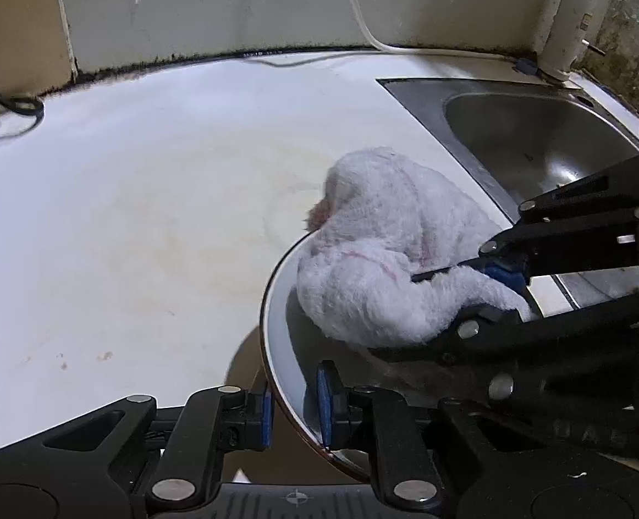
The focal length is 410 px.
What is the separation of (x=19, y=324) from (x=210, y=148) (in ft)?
0.614

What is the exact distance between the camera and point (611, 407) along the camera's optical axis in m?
0.077

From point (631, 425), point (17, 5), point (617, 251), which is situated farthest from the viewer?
point (17, 5)

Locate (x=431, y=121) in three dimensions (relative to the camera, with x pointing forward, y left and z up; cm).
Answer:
(37.7, -11.1, 13.5)

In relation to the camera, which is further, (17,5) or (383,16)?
(383,16)

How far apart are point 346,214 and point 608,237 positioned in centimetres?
10.2

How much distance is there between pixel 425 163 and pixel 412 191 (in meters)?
0.177

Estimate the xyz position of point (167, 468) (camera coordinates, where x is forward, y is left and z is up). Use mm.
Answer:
(63, 27, -37)

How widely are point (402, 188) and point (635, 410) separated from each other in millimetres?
121

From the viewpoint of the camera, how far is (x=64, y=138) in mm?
291

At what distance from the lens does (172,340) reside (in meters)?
0.200

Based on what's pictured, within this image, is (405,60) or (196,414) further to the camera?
(405,60)

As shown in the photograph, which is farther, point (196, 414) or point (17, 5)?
point (17, 5)

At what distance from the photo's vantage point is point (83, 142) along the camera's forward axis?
28.9 cm

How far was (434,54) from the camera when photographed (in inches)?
19.48

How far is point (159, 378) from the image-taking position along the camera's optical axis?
18.6cm

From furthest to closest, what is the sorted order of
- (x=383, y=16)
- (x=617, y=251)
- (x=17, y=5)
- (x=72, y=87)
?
(x=383, y=16)
(x=72, y=87)
(x=17, y=5)
(x=617, y=251)

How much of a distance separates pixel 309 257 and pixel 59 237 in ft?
0.587

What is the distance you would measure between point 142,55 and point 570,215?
406 millimetres

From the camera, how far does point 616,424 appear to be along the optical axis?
71mm

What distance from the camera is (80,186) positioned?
0.258m

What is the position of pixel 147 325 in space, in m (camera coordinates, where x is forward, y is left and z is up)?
(0.202, 0.091, -0.035)

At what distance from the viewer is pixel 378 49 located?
0.458 m
